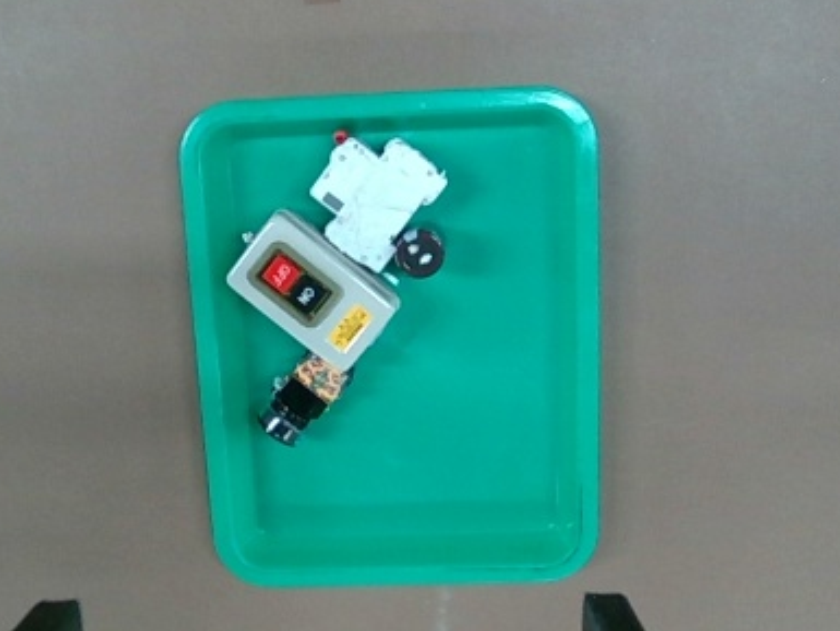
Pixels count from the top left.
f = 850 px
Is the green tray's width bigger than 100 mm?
yes
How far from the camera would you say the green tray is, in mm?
596 mm
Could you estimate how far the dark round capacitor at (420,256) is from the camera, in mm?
518 mm
